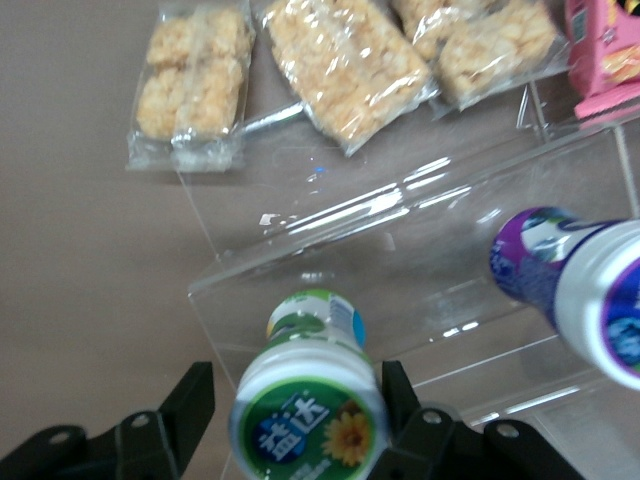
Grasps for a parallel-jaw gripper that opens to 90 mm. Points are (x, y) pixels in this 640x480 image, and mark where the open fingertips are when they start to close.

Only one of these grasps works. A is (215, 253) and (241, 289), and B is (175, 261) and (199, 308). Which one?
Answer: A

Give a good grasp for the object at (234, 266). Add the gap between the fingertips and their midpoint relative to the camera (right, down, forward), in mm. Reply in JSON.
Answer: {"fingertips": [[221, 252], [241, 288]], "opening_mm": 31, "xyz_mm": [-70, 23, 292]}

